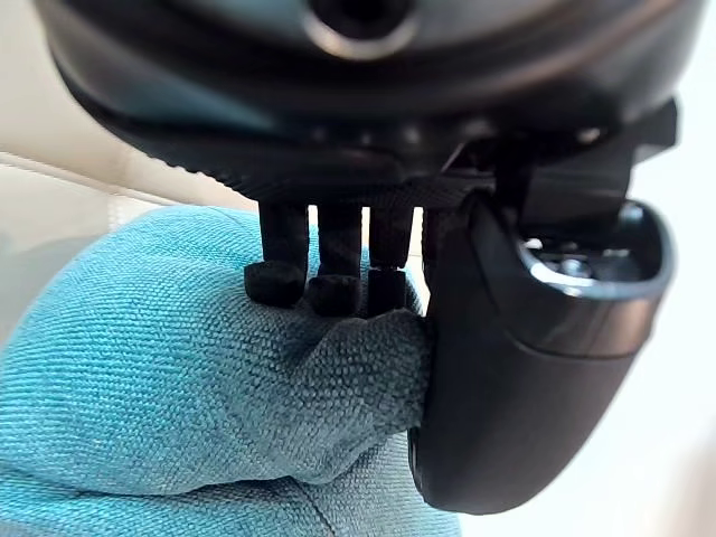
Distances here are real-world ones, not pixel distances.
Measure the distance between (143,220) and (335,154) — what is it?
101 mm

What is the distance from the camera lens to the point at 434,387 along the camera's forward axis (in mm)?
62

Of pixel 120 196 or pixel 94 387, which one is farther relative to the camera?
pixel 120 196

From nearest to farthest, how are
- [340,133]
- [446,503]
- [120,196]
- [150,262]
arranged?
[340,133], [446,503], [150,262], [120,196]

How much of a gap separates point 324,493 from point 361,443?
3.1 centimetres

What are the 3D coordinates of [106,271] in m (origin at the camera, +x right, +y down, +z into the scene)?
(-0.075, -0.005, 0.094)

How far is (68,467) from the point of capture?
7.1 cm

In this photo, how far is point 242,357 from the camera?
74mm

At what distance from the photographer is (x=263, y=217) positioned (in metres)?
0.100

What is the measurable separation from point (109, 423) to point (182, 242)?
0.196 ft

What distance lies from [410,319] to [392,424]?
2.1cm

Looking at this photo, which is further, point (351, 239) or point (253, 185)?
point (351, 239)

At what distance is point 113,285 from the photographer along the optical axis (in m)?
0.089

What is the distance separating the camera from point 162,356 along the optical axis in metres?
0.076

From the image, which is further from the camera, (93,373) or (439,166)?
(93,373)

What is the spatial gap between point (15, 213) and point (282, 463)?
0.313 meters

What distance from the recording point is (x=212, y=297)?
85 millimetres

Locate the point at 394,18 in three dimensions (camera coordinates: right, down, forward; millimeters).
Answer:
(2, -31, 38)

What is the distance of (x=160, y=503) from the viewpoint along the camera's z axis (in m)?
0.080

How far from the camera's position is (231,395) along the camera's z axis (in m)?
0.072

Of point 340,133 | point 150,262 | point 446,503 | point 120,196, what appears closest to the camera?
point 340,133

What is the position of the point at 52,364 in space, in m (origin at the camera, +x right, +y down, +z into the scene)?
(-0.074, 0.018, 0.077)

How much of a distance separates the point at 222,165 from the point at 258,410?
49 millimetres
